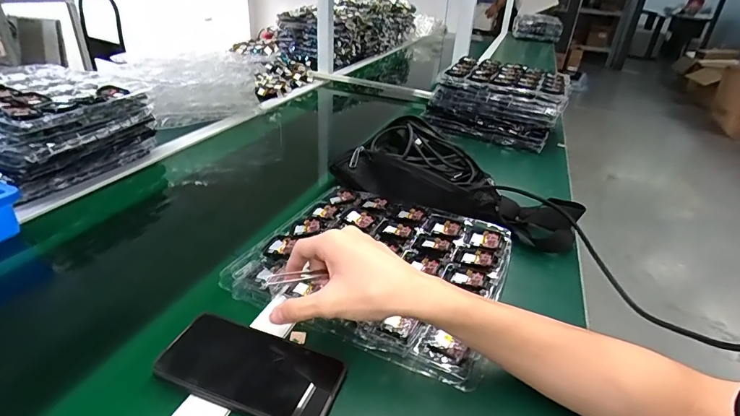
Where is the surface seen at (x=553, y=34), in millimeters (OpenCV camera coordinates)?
(983, -929, 2193)

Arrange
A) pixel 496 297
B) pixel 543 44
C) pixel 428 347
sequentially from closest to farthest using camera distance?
pixel 428 347
pixel 496 297
pixel 543 44

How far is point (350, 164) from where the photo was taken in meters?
0.682

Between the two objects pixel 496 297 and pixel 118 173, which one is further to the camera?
pixel 118 173

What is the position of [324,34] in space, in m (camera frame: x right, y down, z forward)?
(-0.152, -0.577, 1.363)

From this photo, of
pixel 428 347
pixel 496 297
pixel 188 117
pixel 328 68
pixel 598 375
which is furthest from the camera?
pixel 328 68

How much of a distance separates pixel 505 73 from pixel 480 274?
0.682 metres

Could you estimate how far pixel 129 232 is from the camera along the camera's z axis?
74.2 cm

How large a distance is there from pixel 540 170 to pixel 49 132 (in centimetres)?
92.1

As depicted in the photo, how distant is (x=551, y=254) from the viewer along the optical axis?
0.572 metres

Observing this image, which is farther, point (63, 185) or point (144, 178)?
point (144, 178)

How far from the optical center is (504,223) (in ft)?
2.010

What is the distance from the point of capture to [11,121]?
0.558 metres

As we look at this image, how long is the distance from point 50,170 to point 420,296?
2.014ft

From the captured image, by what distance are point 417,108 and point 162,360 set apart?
3.417 feet

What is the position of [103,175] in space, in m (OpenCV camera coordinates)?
(-0.466, -0.056, 0.718)

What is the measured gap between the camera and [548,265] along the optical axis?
564 millimetres

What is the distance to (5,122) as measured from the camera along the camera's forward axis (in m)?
0.558

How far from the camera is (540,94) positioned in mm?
866

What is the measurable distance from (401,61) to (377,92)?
1065 millimetres

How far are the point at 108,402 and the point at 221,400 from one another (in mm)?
356

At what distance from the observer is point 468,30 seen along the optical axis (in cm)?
125.9

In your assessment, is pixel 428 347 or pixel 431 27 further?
pixel 431 27
